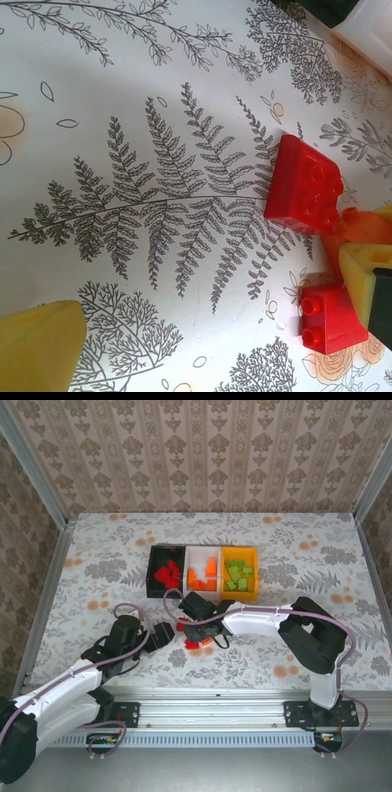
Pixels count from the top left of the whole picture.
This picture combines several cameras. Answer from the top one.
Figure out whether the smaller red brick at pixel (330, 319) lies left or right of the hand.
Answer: Should be right.
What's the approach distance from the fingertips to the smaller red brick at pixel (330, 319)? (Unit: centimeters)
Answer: I'd say 5.0 cm.
